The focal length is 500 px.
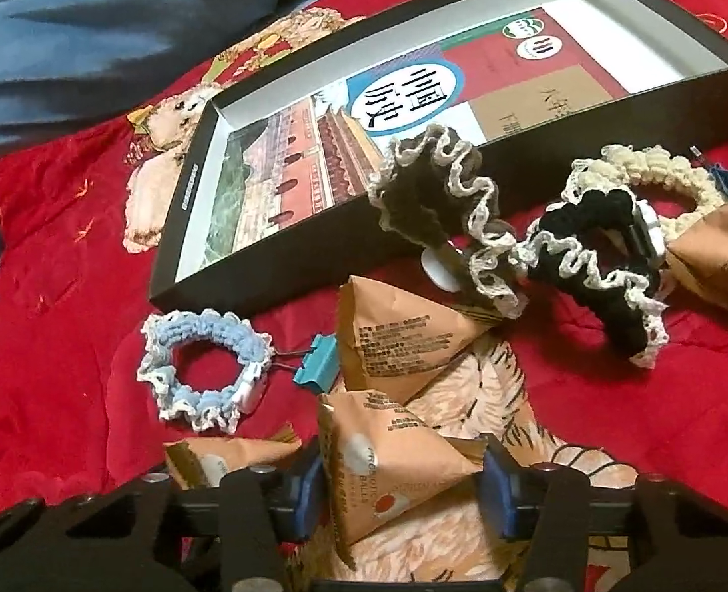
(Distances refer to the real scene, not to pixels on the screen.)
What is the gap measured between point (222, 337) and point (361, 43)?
25.1cm

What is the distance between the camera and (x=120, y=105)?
58.5 cm

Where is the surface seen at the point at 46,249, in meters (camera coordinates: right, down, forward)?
(-0.331, -0.053, 0.440)

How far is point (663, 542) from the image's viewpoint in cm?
5.7

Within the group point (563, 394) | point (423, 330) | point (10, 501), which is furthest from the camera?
point (10, 501)

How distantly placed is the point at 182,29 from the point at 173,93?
0.334 ft

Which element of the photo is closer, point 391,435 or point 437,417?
point 391,435

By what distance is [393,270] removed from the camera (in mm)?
231

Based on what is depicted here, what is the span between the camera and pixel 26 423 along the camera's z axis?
0.947ft

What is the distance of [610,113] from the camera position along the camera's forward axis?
0.18m

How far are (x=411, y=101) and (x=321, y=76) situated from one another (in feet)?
0.34

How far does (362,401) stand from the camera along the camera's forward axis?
133 millimetres

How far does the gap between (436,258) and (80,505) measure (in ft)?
0.53

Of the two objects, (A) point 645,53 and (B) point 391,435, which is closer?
(B) point 391,435

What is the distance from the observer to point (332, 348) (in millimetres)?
214

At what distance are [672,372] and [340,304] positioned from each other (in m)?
0.12

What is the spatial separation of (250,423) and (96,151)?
1.597 feet

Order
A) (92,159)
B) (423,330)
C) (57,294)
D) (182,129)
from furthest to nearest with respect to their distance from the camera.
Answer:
1. (92,159)
2. (182,129)
3. (57,294)
4. (423,330)

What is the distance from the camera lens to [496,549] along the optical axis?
0.13 meters

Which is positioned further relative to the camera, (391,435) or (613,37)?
(613,37)

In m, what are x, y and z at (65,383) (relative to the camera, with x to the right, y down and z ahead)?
(-0.206, 0.055, 0.292)

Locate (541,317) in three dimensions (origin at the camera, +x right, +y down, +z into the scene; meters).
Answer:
(0.066, 0.008, 0.176)

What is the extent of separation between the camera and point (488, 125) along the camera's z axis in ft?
0.83
